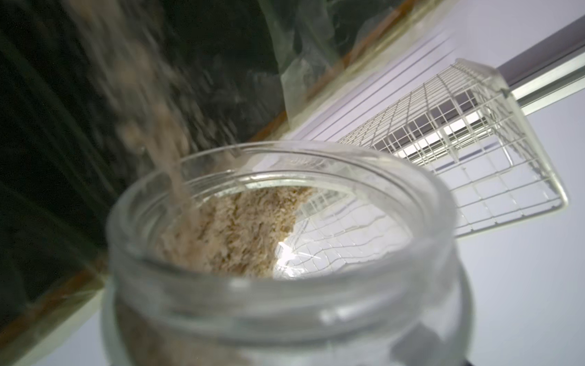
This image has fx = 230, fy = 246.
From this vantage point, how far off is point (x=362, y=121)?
about 33.0 centimeters
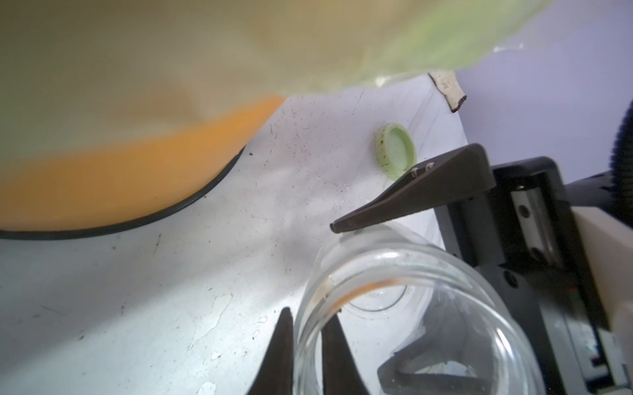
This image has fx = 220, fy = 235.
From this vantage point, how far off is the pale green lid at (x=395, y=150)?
about 32.5 centimeters
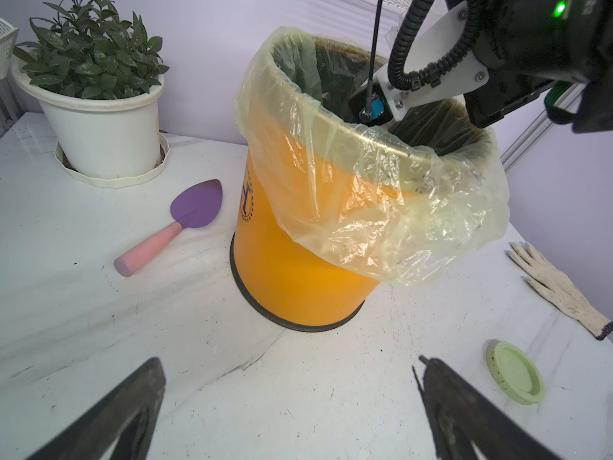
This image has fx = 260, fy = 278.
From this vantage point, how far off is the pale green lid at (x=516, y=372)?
about 40.9 centimeters
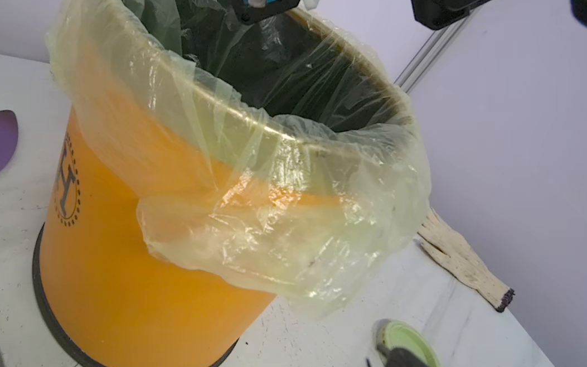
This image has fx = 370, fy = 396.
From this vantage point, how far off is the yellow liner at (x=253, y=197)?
about 16.5 centimeters
